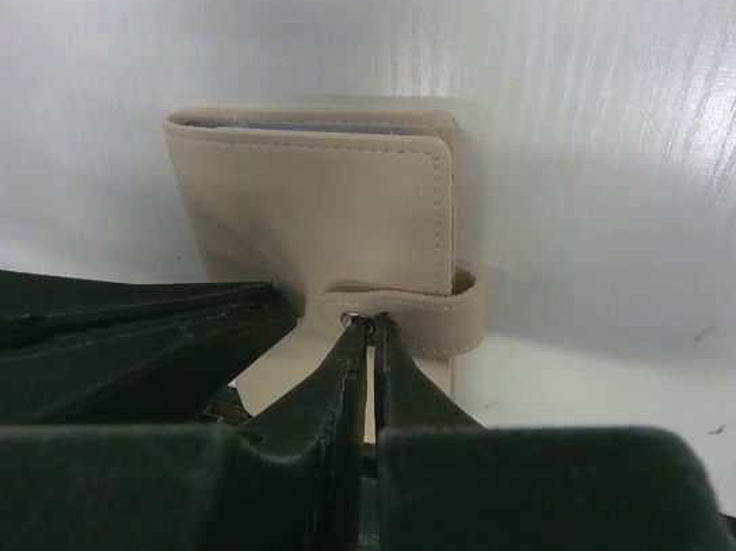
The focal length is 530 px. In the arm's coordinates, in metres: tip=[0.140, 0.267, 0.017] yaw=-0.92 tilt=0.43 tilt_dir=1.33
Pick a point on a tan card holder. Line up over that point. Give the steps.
Tan card holder: pixel (328, 203)
Where the gripper would land: (385, 307)
Error right in the image ≈ -0.010 m
Error up in the image ≈ 0.039 m
Image right, in the arm's axes = (cos(yaw), sin(yaw)) = (cos(-0.92), sin(-0.92)) = (0.606, -0.796)
Image up, in the arm's axes = (-sin(yaw), cos(yaw)) = (0.796, 0.606)
Move = error right × image right + error up × image up = -0.010 × (0.606, -0.796) + 0.039 × (0.796, 0.606) = (0.025, 0.032) m
Target = tip + move = (0.140, 0.267) + (0.025, 0.032) = (0.165, 0.299) m
Length of the move = √(0.025² + 0.032²) = 0.041 m
Lined up already (within 0.02 m)? 0.041 ≥ 0.02, so no
